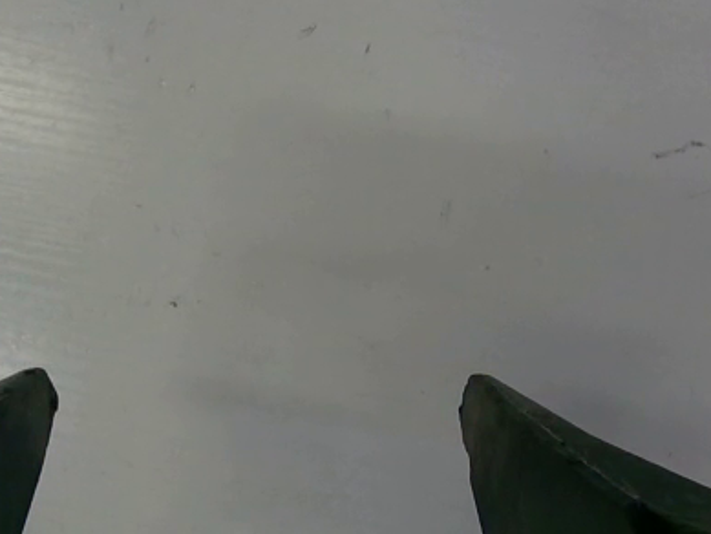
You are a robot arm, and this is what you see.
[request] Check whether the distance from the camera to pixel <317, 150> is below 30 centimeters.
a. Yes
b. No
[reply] a
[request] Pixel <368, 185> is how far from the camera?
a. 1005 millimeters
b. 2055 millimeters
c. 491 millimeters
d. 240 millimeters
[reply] d
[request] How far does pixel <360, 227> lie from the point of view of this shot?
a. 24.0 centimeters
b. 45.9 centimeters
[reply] a
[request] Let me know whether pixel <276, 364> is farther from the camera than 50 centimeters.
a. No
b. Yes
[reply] a
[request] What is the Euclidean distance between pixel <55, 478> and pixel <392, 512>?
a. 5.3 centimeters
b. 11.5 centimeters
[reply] b
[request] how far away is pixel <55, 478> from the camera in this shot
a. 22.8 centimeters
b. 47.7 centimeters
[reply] a
